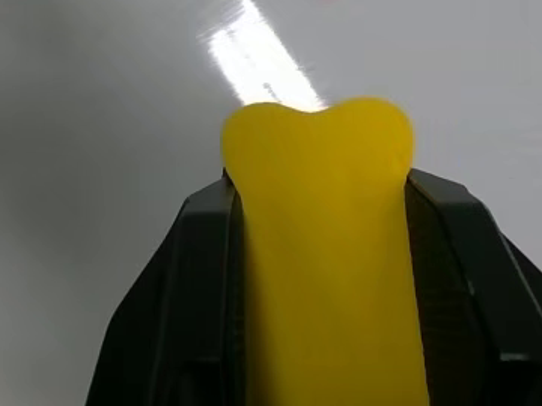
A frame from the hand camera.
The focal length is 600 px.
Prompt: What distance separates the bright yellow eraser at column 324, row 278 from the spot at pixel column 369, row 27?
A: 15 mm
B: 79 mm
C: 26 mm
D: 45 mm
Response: B

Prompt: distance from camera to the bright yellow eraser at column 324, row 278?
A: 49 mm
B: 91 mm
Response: B

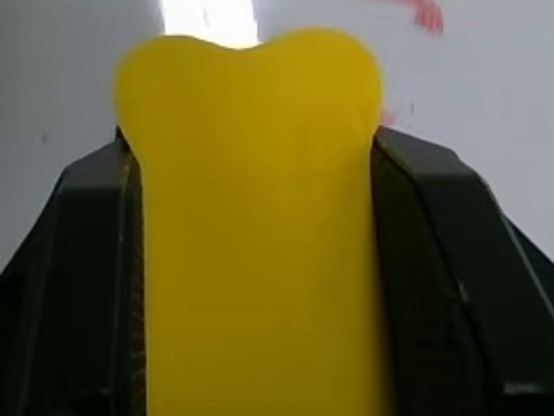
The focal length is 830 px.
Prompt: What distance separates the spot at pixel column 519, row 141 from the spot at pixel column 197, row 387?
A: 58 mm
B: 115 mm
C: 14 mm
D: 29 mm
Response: A

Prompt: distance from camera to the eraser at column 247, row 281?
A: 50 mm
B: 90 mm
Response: B

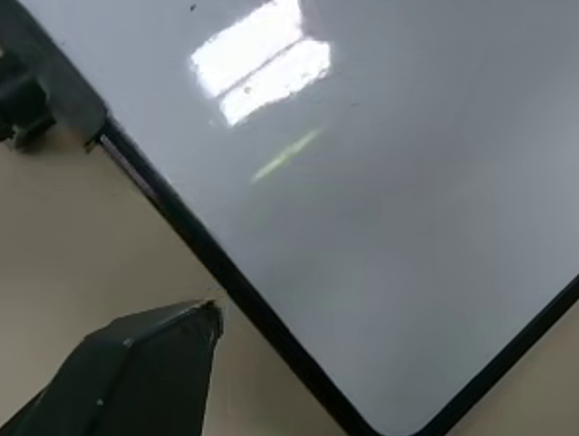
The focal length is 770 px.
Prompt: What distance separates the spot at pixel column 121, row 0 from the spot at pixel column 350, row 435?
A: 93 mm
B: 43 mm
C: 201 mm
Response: A

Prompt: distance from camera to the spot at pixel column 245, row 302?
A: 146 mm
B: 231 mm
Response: A

